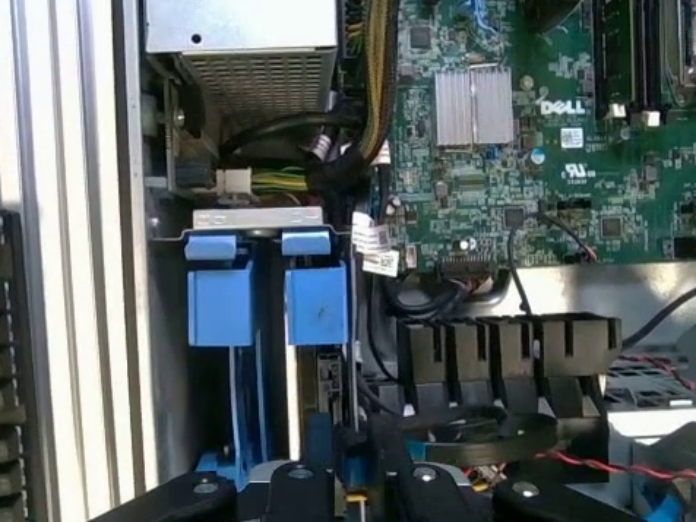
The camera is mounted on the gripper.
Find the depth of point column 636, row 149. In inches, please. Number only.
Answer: 13.8
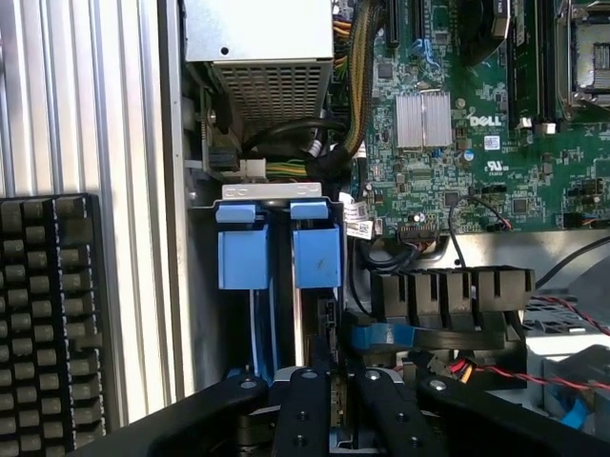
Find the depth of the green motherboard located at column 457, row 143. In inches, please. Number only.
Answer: 12.1
